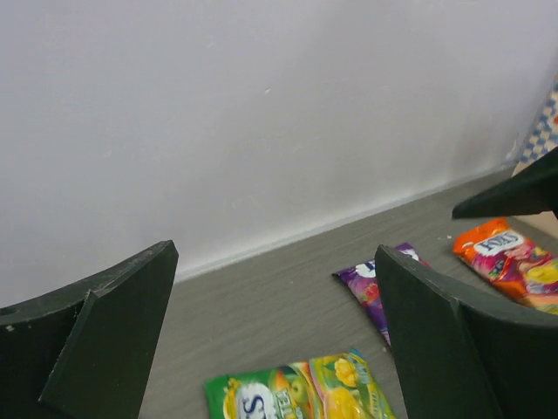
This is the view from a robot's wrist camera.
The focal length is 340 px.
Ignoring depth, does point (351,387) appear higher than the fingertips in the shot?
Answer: No.
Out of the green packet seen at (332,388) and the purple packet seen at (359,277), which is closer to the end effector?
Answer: The closer one is the green packet.
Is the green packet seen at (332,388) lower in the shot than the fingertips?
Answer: Yes.
